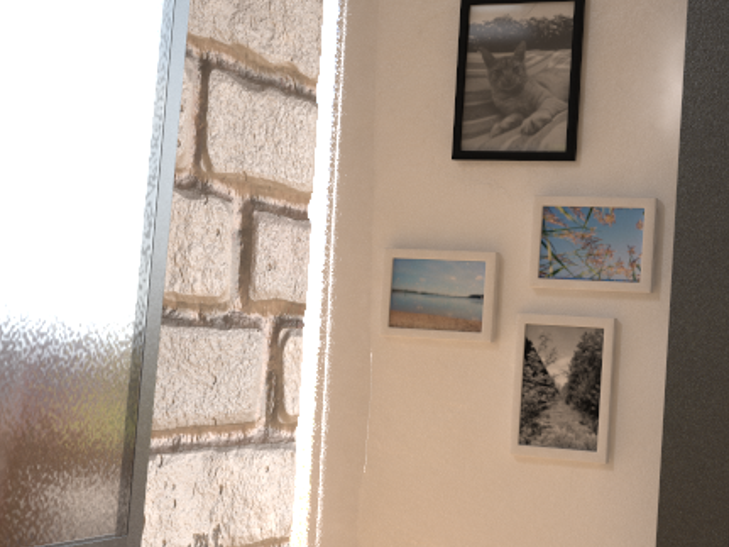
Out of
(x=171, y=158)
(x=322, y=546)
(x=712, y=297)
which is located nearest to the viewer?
(x=171, y=158)

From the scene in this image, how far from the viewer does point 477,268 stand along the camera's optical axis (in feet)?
9.96

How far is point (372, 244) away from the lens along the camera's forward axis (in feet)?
10.4

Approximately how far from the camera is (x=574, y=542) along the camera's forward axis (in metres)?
2.93

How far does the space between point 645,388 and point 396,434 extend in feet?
1.77

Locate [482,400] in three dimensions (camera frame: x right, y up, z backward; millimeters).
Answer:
(241, -258, -3031)

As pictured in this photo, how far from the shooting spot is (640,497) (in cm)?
288

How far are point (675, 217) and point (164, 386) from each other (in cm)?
202

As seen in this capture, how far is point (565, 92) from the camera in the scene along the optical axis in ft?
9.77

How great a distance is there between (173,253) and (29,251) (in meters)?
0.22

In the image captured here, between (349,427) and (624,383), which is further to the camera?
(349,427)

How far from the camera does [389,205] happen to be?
3146 millimetres

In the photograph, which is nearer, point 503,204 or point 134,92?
point 134,92

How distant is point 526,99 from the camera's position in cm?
301

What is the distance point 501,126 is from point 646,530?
0.85 meters

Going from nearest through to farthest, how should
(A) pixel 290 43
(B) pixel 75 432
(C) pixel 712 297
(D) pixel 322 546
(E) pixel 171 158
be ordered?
(B) pixel 75 432, (E) pixel 171 158, (A) pixel 290 43, (C) pixel 712 297, (D) pixel 322 546

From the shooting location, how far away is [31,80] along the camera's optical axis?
59 centimetres

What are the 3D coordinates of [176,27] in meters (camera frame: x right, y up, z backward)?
(-0.08, 0.11, -0.67)

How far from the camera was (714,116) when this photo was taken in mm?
2684

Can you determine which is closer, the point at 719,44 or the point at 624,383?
the point at 719,44

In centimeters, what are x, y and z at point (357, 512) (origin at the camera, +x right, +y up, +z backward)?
(-1, -50, -313)

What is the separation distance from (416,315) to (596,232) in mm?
414

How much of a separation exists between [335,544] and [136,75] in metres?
2.53
